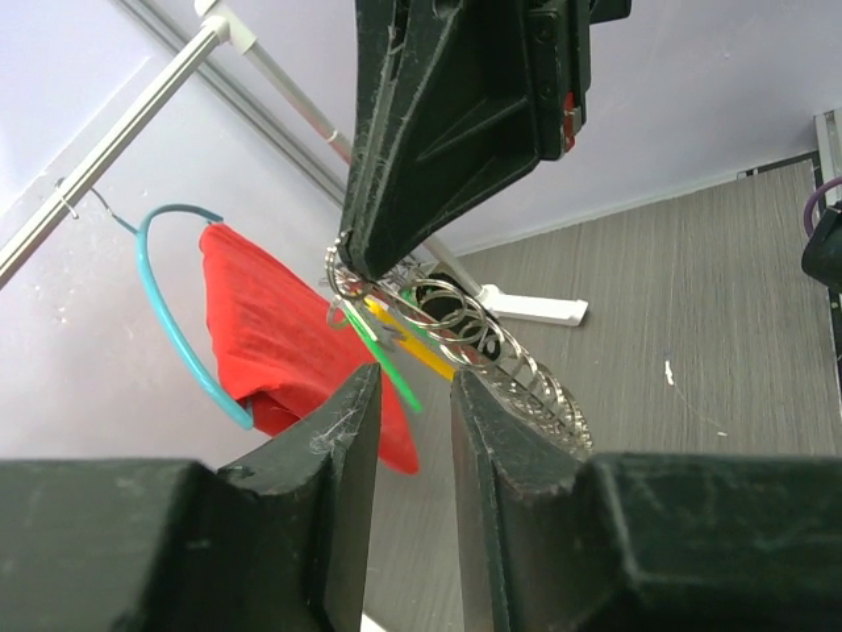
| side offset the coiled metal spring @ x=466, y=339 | Right: 1.6 cm |
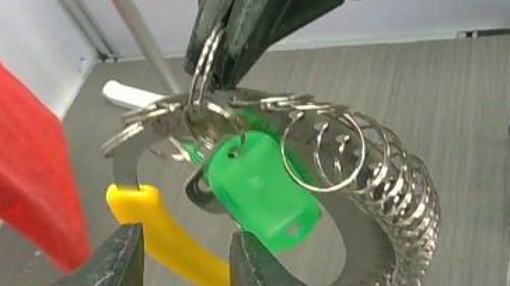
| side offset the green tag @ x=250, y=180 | Right: 1.7 cm |
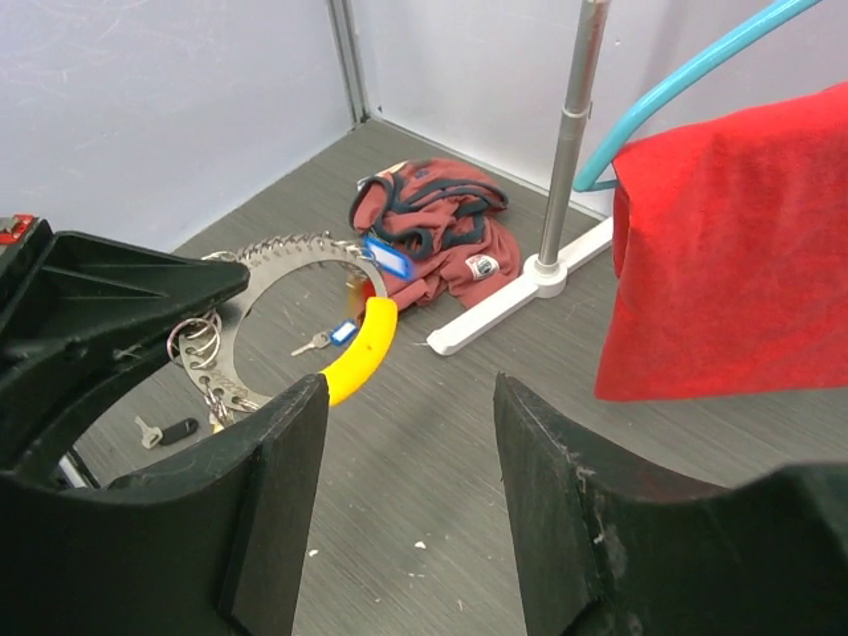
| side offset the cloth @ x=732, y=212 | Right: 17.8 cm |
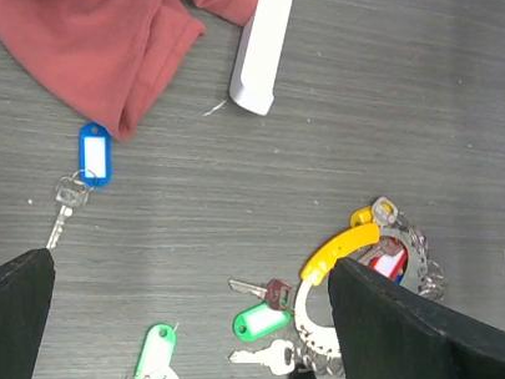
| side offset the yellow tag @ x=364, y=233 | Right: 14.1 cm |
